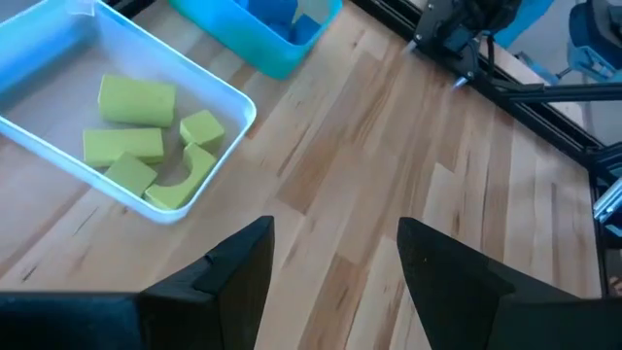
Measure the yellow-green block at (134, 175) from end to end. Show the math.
Physical size ≈ 3.0 cm
Endpoints: (114, 162), (148, 185)
Size in the image = √((148 - 114)² + (185 - 162)²) = 41 px
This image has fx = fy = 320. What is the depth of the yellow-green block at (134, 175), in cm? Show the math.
Distance from the camera = focal length · physical size / size in the image = 320 · 3.0 / 41 = 23.4 cm
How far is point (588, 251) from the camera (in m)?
0.49
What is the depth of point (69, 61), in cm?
29.4
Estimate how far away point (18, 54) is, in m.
0.25
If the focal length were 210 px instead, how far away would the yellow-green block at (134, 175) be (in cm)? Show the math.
Distance from the camera = focal length · physical size / size in the image = 210 · 3.0 / 41 = 15.4 cm
